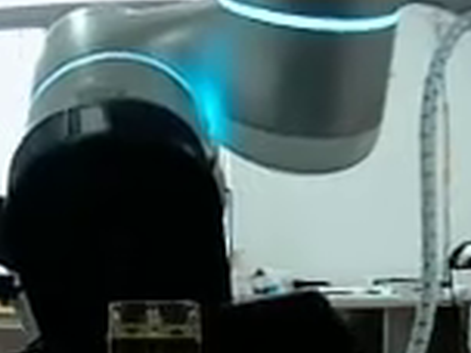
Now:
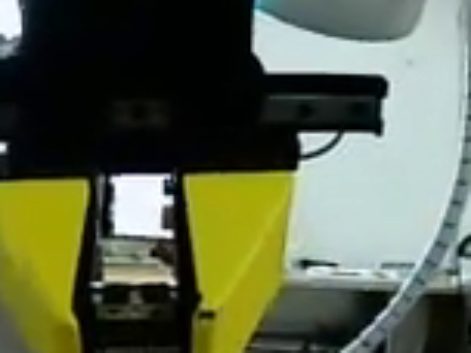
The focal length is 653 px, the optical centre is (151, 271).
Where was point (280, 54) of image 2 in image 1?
hidden
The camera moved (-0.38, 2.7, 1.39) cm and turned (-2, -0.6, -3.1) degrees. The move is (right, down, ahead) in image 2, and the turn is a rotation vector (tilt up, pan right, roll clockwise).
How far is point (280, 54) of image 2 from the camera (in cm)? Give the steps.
Same point in image 1: hidden, so can't triangulate
Depth ≈ 294.2 cm
